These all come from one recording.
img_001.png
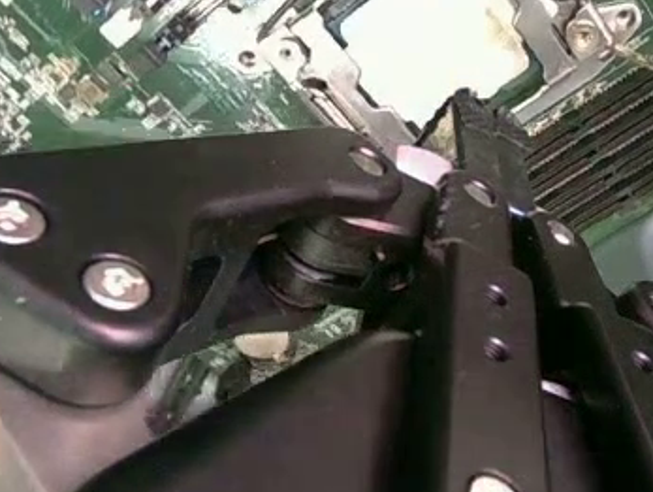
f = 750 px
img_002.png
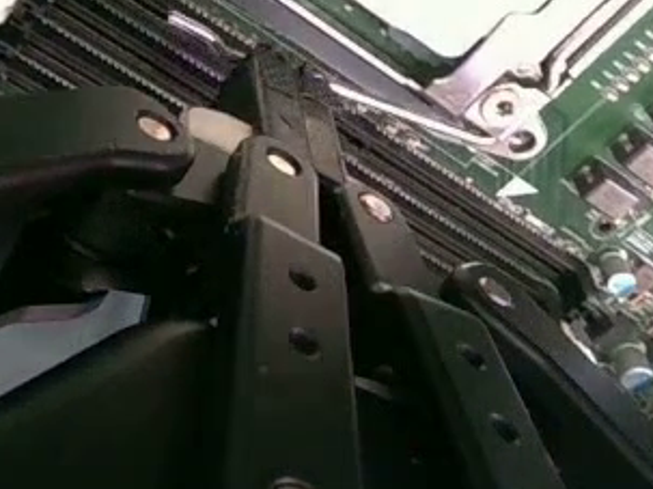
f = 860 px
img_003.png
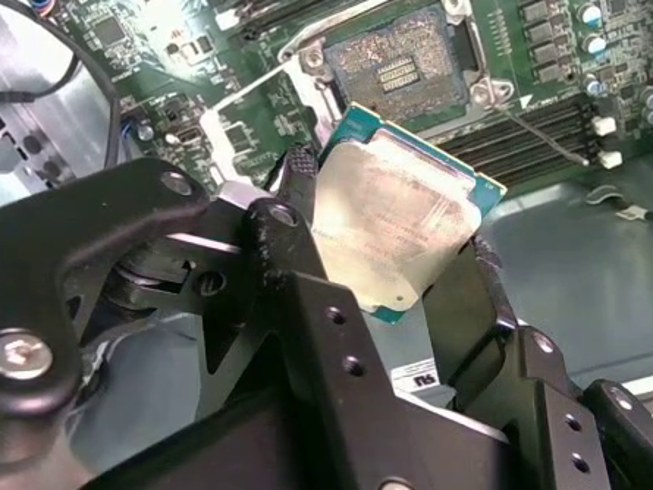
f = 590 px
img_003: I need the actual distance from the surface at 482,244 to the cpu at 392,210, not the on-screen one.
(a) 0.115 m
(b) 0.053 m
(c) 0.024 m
c
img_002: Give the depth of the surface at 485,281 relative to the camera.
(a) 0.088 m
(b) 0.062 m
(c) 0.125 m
c
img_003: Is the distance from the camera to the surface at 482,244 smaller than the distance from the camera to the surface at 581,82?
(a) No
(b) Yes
b
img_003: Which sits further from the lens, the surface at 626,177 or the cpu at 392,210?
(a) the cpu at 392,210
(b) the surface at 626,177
b
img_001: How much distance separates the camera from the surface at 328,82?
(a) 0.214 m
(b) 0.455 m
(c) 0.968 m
a
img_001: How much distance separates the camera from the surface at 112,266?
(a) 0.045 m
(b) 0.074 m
b
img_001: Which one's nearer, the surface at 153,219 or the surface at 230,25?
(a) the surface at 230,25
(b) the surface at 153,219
b
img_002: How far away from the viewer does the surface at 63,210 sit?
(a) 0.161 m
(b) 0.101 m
b
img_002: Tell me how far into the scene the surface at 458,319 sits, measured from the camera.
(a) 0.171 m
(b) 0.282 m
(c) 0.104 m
c
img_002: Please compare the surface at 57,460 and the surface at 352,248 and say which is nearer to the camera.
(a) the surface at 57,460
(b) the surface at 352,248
a
